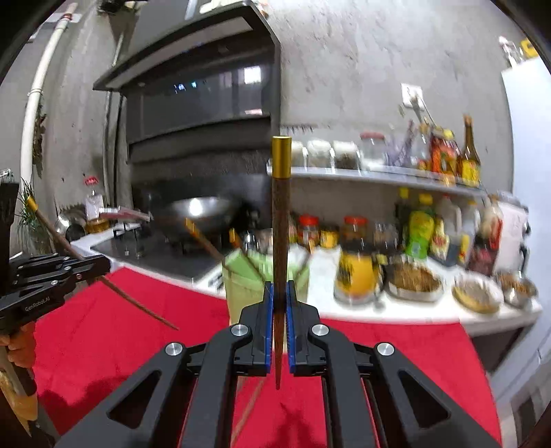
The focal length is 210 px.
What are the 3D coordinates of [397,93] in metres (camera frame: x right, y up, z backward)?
(0.440, 0.522, -0.559)

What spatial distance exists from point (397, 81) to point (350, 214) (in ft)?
1.862

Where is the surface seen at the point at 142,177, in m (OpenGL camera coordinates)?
(-0.765, 0.327, -0.997)

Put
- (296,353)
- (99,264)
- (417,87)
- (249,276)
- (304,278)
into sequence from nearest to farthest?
(296,353) < (99,264) < (304,278) < (249,276) < (417,87)

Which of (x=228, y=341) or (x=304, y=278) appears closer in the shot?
(x=228, y=341)

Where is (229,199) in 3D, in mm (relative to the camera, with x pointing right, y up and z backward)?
(-194, 145, -838)

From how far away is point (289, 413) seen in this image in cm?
21.3

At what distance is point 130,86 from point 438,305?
1.556 metres

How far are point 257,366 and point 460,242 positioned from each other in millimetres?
819

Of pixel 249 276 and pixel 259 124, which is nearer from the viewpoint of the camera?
pixel 249 276

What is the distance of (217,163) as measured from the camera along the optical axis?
0.847m

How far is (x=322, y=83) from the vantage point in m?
0.631

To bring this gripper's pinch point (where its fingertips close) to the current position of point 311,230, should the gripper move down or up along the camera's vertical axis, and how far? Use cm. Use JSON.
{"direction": "up", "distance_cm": 5.4}

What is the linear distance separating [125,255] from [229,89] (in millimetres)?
757

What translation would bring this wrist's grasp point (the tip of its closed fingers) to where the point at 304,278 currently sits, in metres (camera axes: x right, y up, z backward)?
(0.038, -0.028, -0.184)

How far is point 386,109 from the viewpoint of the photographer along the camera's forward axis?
23.46 inches

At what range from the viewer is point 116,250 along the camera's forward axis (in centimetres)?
71.0

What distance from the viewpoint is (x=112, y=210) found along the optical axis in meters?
0.517

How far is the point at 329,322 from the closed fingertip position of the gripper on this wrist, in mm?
318

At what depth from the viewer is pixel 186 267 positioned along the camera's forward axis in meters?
0.601

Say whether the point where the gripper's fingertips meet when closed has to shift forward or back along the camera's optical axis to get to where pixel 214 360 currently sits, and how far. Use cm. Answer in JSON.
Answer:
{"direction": "back", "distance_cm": 7.2}

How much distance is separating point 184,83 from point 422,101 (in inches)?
38.59

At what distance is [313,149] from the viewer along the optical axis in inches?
24.61

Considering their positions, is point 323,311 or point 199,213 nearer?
point 323,311

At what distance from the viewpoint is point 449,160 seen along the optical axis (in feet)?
1.630

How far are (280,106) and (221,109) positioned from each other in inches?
9.11

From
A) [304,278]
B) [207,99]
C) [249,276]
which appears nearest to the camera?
[304,278]
